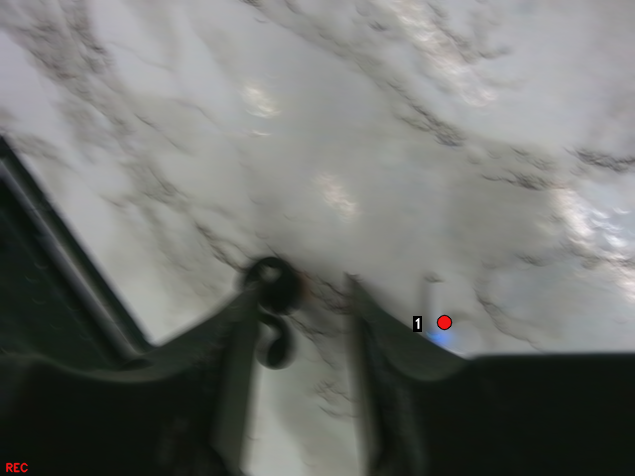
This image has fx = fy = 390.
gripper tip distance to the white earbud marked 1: 5.3 cm
